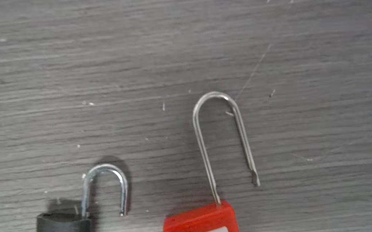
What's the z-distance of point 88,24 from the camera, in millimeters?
150 millimeters
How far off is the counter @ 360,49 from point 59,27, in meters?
0.176 meters
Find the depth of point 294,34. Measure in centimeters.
15.5 centimeters
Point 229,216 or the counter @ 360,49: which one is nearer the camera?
Point 229,216
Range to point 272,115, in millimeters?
149 millimeters
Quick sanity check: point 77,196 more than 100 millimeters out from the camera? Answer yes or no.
Yes
